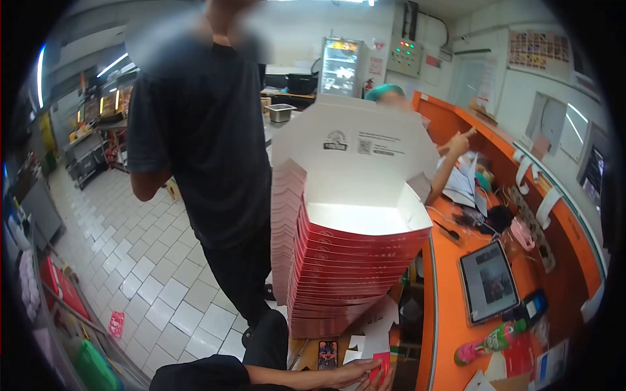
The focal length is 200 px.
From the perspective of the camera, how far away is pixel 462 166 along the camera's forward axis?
1.048 metres

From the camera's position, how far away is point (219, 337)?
0.885 metres

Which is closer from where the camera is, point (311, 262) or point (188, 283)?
point (311, 262)

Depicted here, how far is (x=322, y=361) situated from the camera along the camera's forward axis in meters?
0.555

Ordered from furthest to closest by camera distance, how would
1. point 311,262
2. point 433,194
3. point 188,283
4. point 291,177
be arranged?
point 188,283
point 433,194
point 291,177
point 311,262

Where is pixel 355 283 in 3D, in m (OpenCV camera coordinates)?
(0.077, 0.136, 0.311)

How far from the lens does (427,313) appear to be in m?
0.440

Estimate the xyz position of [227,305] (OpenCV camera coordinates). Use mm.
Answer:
(-508, 643, 1053)

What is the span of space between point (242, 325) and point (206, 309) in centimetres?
25.1

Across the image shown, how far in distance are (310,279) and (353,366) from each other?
0.259 m

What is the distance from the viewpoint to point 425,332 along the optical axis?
1.303 feet

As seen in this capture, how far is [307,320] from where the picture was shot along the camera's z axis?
62.3 centimetres

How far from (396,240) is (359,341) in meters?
0.507

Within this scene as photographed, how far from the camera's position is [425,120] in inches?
44.76

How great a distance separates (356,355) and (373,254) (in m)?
0.494

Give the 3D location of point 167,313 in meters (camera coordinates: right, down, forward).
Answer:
(-0.899, 0.707, 0.889)

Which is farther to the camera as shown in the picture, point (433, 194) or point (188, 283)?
point (188, 283)

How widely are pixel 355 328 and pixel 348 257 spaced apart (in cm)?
49.4

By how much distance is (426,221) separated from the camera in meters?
0.267

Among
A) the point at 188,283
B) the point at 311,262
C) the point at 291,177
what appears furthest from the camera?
the point at 188,283

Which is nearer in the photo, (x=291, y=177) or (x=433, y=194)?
(x=291, y=177)

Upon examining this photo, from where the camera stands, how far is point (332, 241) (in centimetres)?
24.1

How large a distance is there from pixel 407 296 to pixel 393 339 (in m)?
0.308
